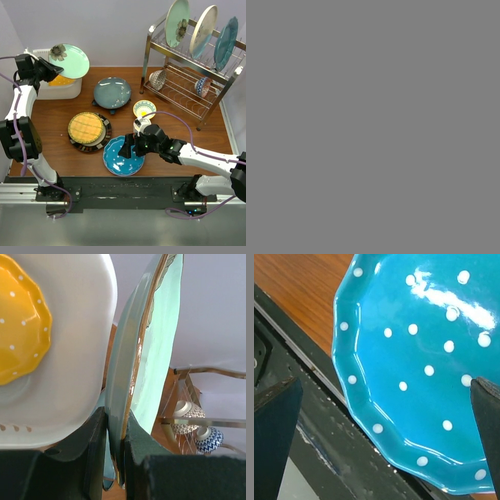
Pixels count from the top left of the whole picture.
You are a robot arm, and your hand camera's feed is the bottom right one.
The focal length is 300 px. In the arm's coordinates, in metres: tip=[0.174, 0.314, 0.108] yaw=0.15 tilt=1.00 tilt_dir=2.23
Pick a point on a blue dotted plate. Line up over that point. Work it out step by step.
Blue dotted plate: pixel (471, 313)
Spot straight below the gripper: (446, 368)
Gap right in the picture: about 0.018 m
Gap up in the picture: about 0.038 m
Picture right, in the arm's axes = (cos(yaw), sin(yaw)) = (cos(0.15), sin(0.15)) = (0.989, 0.149)
Picture up, in the arm's axes = (-sin(yaw), cos(yaw)) = (-0.149, 0.989)
Move = gap right * picture right + gap up * picture up = 0.018 * (0.989, 0.149) + 0.038 * (-0.149, 0.989) = (0.012, 0.040) m
Goal = tip + move = (0.174, 0.314) + (0.012, 0.040) = (0.186, 0.354) m
Length of the move = sqrt(0.012^2 + 0.040^2) = 0.042 m
Lined up already (within 0.02 m)? 0.042 >= 0.02, so no
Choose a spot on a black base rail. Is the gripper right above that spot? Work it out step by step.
Black base rail: pixel (329, 424)
Spot straight below the gripper: (446, 368)
Gap right in the picture: about -0.146 m
Gap up in the picture: about -0.074 m
Picture right, in the arm's axes = (cos(yaw), sin(yaw)) = (cos(0.15), sin(0.15)) = (0.989, 0.149)
Picture up, in the arm's axes = (-sin(yaw), cos(yaw)) = (-0.149, 0.989)
Move = gap right * picture right + gap up * picture up = -0.146 * (0.989, 0.149) + (-0.074) * (-0.149, 0.989) = (-0.133, -0.095) m
Goal = tip + move = (0.174, 0.314) + (-0.133, -0.095) = (0.041, 0.219) m
Length of the move = sqrt((-0.133)^2 + (-0.095)^2) = 0.163 m
Lined up (within 0.02 m)? 0.163 >= 0.02, so no
